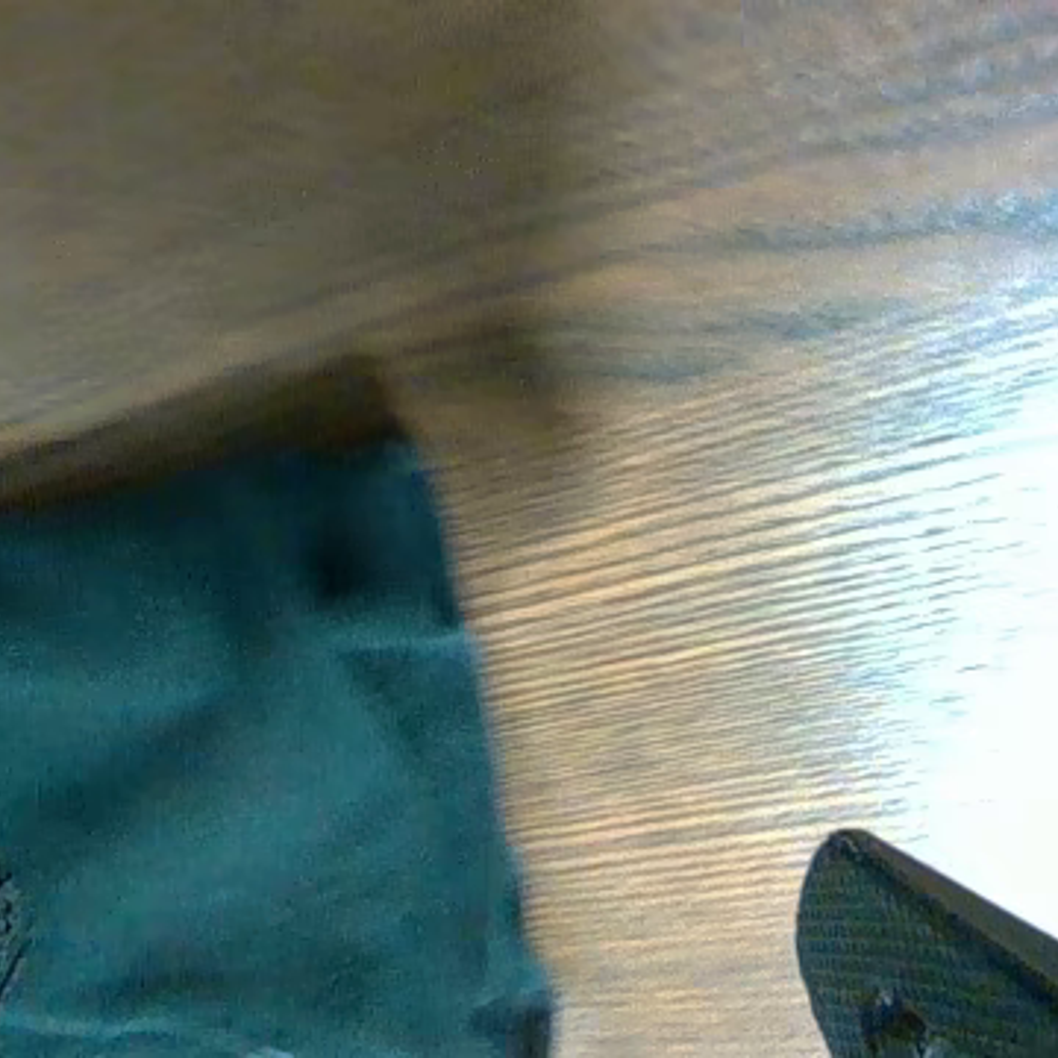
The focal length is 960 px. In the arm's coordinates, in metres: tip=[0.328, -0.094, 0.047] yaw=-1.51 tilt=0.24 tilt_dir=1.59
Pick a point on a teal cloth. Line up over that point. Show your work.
Teal cloth: at (148, 674)
Spot straight below the gripper: (495, 605)
Offset right in the picture ≈ -0.057 m
Offset up in the picture ≈ -0.019 m
Picture right, in the arm's axes = (cos(yaw), sin(yaw)) = (cos(-1.51), sin(-1.51)) = (0.061, -0.998)
Picture up, in the arm's axes = (-sin(yaw), cos(yaw)) = (0.998, 0.061)
Move = offset right × picture right + offset up × picture up = -0.057 × (0.061, -0.998) + (-0.019) × (0.998, 0.061) = (-0.022, 0.056) m
New position = tip + move = (0.328, -0.094) + (-0.022, 0.056) = (0.306, -0.038) m
Length of the move = √((-0.022)² + 0.056²) = 0.060 m
Lined up to begin with (within 0.02 m)? 0.060 ≥ 0.02, so no
